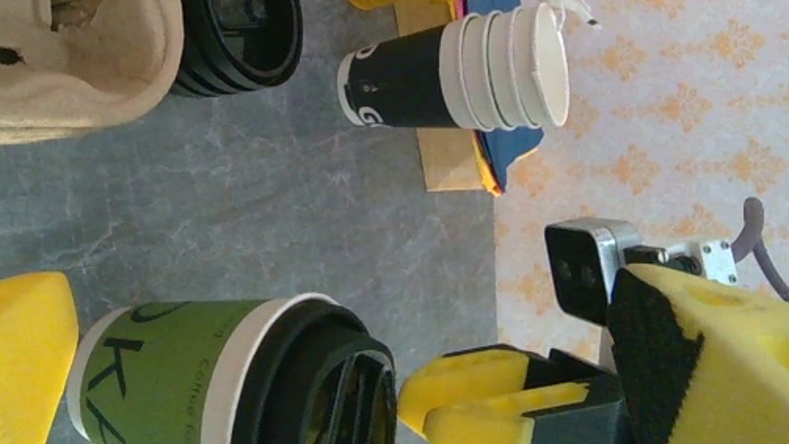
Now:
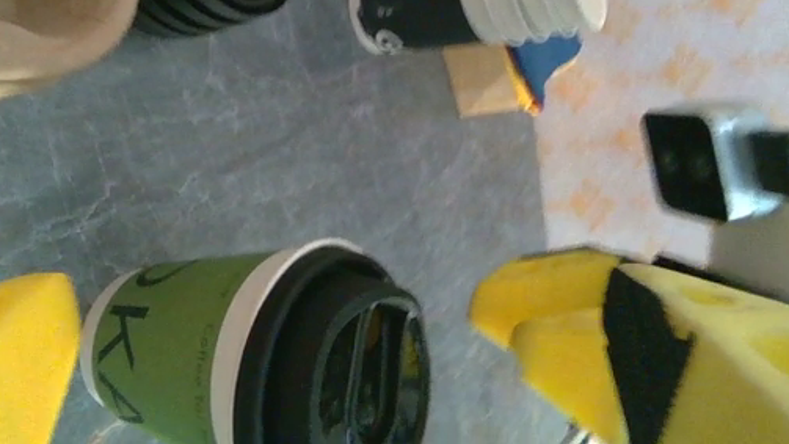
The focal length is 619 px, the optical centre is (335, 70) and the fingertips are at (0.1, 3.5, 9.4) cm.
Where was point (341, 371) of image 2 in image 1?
[324, 411]
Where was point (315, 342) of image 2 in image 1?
[307, 381]
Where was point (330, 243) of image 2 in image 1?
[316, 296]
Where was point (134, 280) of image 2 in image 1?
[128, 315]
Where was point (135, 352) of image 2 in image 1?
[128, 381]
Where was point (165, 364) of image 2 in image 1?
[158, 394]
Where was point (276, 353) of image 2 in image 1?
[273, 388]
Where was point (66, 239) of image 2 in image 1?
[69, 271]
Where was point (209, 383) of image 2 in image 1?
[201, 413]
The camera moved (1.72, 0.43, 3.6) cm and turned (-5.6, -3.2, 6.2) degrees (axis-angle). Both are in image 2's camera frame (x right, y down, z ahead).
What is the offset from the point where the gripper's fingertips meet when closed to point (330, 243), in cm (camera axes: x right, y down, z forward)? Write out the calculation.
In image 1: (316, 296)
Lens distortion: small
With the camera's turn undone = (316, 296) rotated by (5.6, 3.2, -6.2) degrees = (371, 229)
Disparity in x = 371 - 330 = 41 px
Pixels from centre = 371 - 335 = 36 px
Depth = (focal length * move right - pixels from centre * move ahead) / disparity = (619 * 1.72 - 36 * 3.6) / 41 = (1064.68 - 129.6) / 41 = 935.08 / 41 = 22.8 cm
Right of the camera = (x - centre x) * depth / focal length = (330 - 335) * 22.8 / 619 = -0.2 cm
Down from the camera = (y - centre y) * depth / focal length = (243 - 70) * 22.8 / 619 = 6.4 cm
From the fingertips = (right, down, depth) - fingertips = (-0.2, 6.4, 22.8) - (0.1, 3.5, 9.4) = (-0.3, 2.9, 13.4) cm
Between the fingers? no
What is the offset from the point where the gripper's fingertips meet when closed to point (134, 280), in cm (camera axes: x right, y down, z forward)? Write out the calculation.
In image 1: (128, 315)
Lens distortion: small
With the camera's turn undone = (128, 315) rotated by (5.6, 3.2, -6.2) degrees = (195, 262)
Disparity in x = 195 - 134 = 61 px
Pixels from centre = 195 - 335 = -140 px
Depth = (focal length * move right - pixels from centre * move ahead) / disparity = (619 * 1.72 - (-140) * 3.6) / 61 = (1064.68 - (-504)) / 61 = 1568.68 / 61 = 25.7 cm
Right of the camera = (x - centre x) * depth / focal length = (134 - 335) * 25.7 / 619 = -8.3 cm
Down from the camera = (y - centre y) * depth / focal length = (280 - 70) * 25.7 / 619 = 8.7 cm
From the fingertips = (right, down, depth) - fingertips = (-8.3, 8.7, 25.7) - (0.1, 3.5, 9.4) = (-8.4, 5.2, 16.3) cm
Between the fingers? no
